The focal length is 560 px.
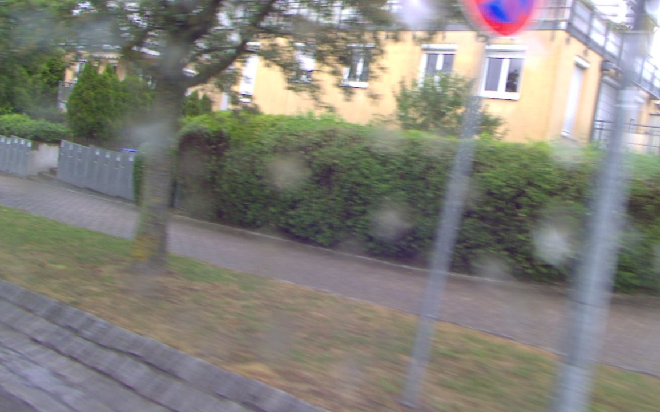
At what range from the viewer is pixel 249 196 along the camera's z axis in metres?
11.8

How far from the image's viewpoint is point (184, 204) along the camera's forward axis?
14383 millimetres

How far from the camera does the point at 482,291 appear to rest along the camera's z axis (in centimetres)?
798

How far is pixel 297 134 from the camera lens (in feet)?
36.6

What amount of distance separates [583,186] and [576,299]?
1629 millimetres

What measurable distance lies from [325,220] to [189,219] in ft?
13.0

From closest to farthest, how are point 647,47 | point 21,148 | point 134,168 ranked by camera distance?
point 647,47 → point 134,168 → point 21,148

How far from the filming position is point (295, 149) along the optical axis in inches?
432

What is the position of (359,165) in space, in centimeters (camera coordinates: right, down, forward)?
(55, -69, 1006)

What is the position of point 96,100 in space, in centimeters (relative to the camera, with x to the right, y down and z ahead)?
(-797, -354, 2090)

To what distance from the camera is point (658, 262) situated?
7.89m

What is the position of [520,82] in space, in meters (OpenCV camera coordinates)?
(5.19, -3.24, 14.66)

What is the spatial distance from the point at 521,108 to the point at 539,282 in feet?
23.5

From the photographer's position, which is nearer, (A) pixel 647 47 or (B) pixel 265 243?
(A) pixel 647 47

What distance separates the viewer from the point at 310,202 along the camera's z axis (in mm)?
10898

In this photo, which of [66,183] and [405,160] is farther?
[66,183]

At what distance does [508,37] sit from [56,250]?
5689mm

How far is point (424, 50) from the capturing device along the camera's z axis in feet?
17.1

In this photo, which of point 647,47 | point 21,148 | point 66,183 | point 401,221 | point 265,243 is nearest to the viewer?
point 647,47

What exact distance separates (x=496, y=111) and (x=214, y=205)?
7.89 metres

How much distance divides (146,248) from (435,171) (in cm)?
486

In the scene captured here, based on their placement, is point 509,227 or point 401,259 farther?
point 401,259

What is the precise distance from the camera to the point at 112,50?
688cm
